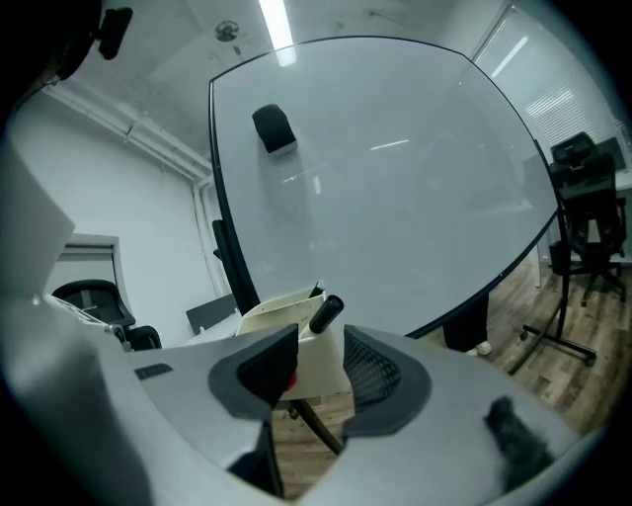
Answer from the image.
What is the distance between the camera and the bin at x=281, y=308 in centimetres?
roughly 18.4 centimetres
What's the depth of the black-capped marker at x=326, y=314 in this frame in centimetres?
roughly 11.8 centimetres
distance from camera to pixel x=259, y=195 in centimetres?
roughly 23.9 centimetres
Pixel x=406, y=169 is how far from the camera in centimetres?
roughly 21.9 centimetres
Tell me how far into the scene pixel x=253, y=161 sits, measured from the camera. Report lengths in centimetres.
roughly 24.1 centimetres
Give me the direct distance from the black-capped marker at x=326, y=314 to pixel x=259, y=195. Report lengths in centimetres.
roughly 22.2 centimetres
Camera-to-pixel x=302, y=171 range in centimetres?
roughly 23.3 centimetres
